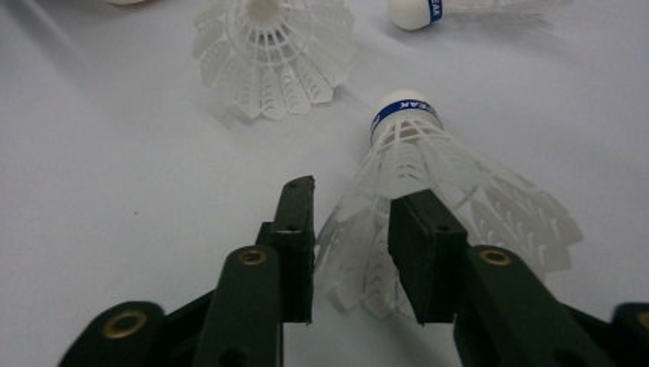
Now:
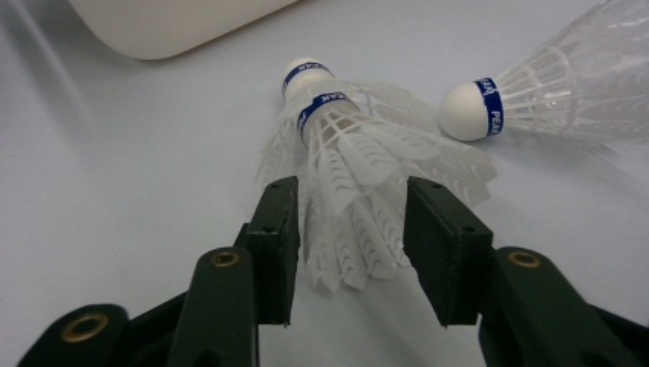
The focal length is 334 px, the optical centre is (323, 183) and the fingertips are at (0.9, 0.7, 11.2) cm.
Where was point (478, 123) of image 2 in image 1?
[422, 12]
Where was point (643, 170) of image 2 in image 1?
[576, 34]
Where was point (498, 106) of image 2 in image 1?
out of view
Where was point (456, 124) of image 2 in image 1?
[405, 16]
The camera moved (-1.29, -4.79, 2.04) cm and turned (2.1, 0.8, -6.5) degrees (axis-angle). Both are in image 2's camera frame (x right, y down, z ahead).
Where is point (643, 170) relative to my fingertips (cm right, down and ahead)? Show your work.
Same point in image 1: (576, 34)
Lens distortion: small
Without the rotation = (576, 34) rotated by (-2.1, -0.8, 6.5) degrees = (579, 78)
Disparity in y = 78 − 170 = -92 px
Pixels from centre = 78 − 183 = -105 px
Depth = (focal length × move down − pixels from centre × move ahead) / disparity = (334 × (-4.79) − (-105) × 2.04) / (-92) = (-1599.86 − (-214.2)) / (-92) = -1385.66 / (-92) = 15.1 cm
Right of the camera = (x − centre x) × depth / focal length = (643 − 323) × 15.1 / 334 = 14.5 cm
Down from the camera = (y − centre y) × depth / focal length = (170 − 183) × 15.1 / 334 = -0.6 cm
Offset = (right, down, depth) − fingertips = (14.5, -0.6, 15.1) − (0.9, 0.7, 11.2) = (13.6, -1.3, 3.9) cm
Between the fingers? no
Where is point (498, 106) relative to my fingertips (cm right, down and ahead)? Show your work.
Same point in image 1: out of view, so can't triangulate
Depth ≈ 13.6 cm
Right of the camera = (x − centre x) × depth / focal length = (498 − 323) × 13.6 / 334 = 7.1 cm
Down from the camera = (y − centre y) × depth / focal length = (106 − 183) × 13.6 / 334 = -3.1 cm
Offset = (right, down, depth) − fingertips = (7.1, -3.1, 13.6) − (0.9, 0.7, 11.2) = (6.2, -3.8, 2.4) cm
Between the fingers? no
